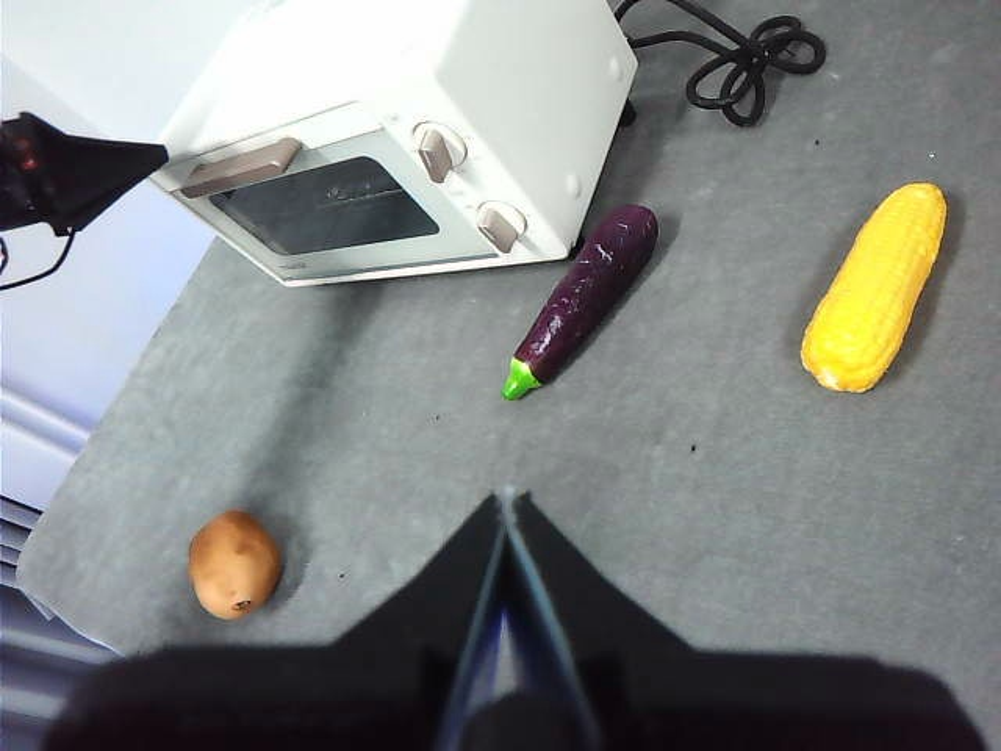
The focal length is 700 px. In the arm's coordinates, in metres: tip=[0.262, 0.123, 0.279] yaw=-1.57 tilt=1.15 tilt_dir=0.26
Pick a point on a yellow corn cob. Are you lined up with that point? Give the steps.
Yellow corn cob: pixel (876, 285)
Spot straight below the gripper: below the image
Offset right in the image ≈ 0.101 m
Offset up in the image ≈ 0.206 m
Image right, in the arm's axes = (cos(yaw), sin(yaw)) = (cos(-1.57), sin(-1.57)) = (0.001, -1.000)
Image up, in the arm's axes = (-sin(yaw), cos(yaw)) = (1.000, 0.001)
Move = offset right × image right + offset up × image up = 0.101 × (0.001, -1.000) + 0.206 × (1.000, 0.001) = (0.206, -0.101) m
Target = tip + move = (0.262, 0.123) + (0.206, -0.101) = (0.468, 0.022) m
Length of the move = √(0.206² + (-0.101)²) = 0.229 m
Lined up (within 0.02 m)? 0.229 ≥ 0.02, so no
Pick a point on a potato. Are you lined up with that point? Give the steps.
Potato: pixel (236, 565)
Spot straight below the gripper: below the image
Offset right in the image ≈ -0.353 m
Offset up in the image ≈ 0.162 m
Image right, in the arm's axes = (cos(yaw), sin(yaw)) = (cos(-1.57), sin(-1.57)) = (0.001, -1.000)
Image up, in the arm's axes = (-sin(yaw), cos(yaw)) = (1.000, 0.001)
Move = offset right × image right + offset up × image up = -0.353 × (0.001, -1.000) + 0.162 × (1.000, 0.001) = (0.162, 0.353) m
Target = tip + move = (0.262, 0.123) + (0.162, 0.353) = (0.424, 0.476) m
Length of the move = √(0.162² + 0.353²) = 0.388 m
Lined up (within 0.02 m)? 0.388 ≥ 0.02, so no
